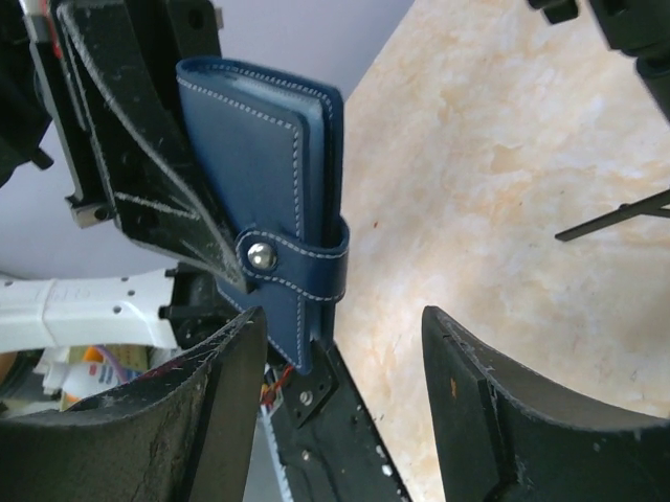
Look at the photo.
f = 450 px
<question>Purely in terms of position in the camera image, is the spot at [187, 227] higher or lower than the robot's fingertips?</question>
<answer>higher</answer>
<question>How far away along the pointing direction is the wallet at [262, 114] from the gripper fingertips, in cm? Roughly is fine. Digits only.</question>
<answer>4</answer>
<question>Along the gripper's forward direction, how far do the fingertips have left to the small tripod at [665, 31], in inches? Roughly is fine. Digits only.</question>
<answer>2</answer>
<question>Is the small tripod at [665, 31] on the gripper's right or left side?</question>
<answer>right</answer>
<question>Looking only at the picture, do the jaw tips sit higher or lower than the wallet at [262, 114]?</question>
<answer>lower</answer>
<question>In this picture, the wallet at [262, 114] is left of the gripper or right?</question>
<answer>left</answer>
